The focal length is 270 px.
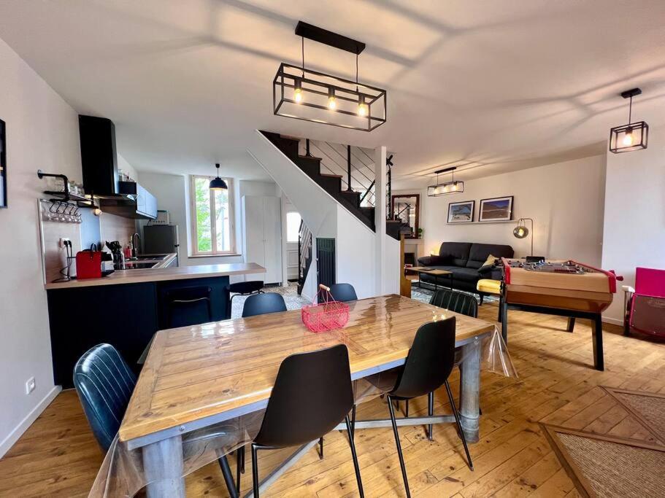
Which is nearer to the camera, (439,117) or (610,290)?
(610,290)

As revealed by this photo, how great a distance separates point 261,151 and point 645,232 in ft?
17.0

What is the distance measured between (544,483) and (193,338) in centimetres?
209

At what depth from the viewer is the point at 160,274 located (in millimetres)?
2764

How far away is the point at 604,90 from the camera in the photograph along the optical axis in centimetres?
246

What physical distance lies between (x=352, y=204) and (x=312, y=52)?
2.28 metres

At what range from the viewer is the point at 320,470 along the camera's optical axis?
62.6 inches

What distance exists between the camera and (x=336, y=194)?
3906 mm

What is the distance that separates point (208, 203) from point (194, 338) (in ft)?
18.4

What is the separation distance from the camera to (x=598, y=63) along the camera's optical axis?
208 centimetres

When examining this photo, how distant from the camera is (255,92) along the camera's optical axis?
2.47 meters

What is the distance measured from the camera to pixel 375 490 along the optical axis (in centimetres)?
146

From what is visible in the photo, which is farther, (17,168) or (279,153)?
(279,153)

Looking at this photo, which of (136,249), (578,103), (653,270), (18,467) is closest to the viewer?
(18,467)

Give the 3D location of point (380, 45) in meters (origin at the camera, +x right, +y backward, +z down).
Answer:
(0.33, -1.85, -1.38)

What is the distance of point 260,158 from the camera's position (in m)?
4.14

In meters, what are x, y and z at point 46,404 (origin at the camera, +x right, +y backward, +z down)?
(-2.26, -2.16, 1.23)

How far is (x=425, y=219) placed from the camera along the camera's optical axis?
7711 millimetres

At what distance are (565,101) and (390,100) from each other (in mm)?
1738

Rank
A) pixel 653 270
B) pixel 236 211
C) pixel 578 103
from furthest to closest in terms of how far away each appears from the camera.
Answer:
pixel 236 211
pixel 653 270
pixel 578 103

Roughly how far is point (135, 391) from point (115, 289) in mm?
1963

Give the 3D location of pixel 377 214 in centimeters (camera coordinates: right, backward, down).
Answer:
(67, -410, -53)

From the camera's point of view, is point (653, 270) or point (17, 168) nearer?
point (17, 168)
